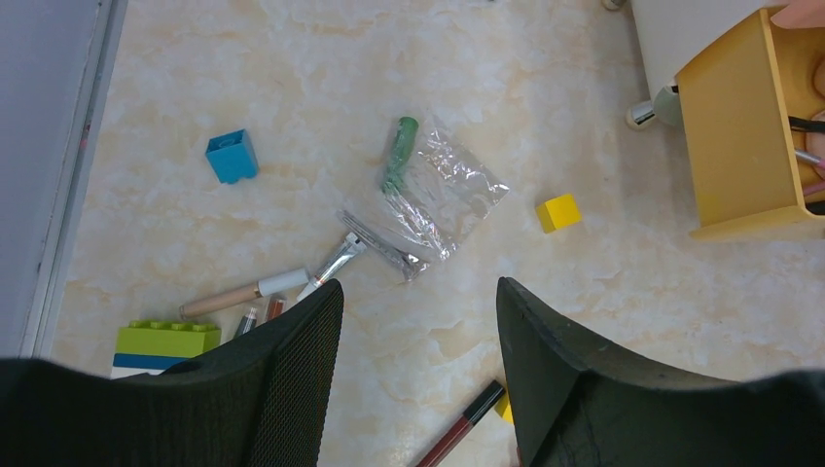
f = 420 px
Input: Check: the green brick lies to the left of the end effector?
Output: Yep.
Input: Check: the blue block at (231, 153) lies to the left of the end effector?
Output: Yep.
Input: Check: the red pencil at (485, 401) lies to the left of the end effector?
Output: Nope.
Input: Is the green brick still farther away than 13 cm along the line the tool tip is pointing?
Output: Nope.
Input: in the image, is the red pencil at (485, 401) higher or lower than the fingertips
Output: Lower.
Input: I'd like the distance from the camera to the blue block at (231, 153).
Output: 33.9 cm.
